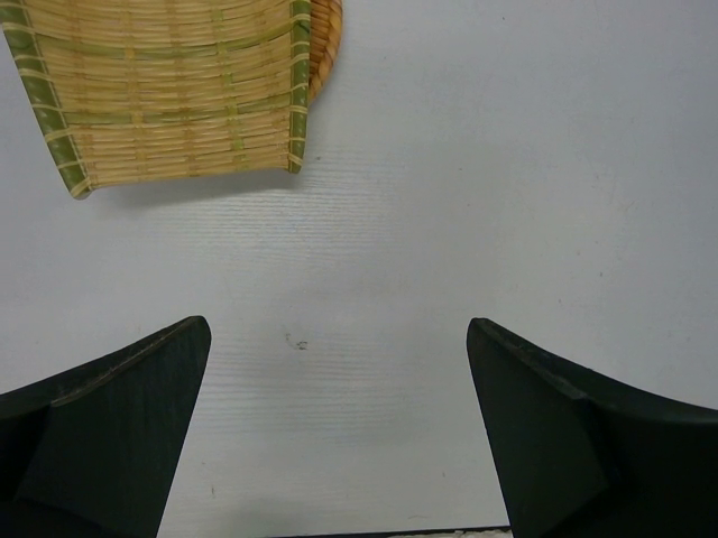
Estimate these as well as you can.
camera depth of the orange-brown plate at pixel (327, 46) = 278 mm
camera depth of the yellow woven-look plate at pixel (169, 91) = 252 mm
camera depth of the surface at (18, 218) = 278 mm
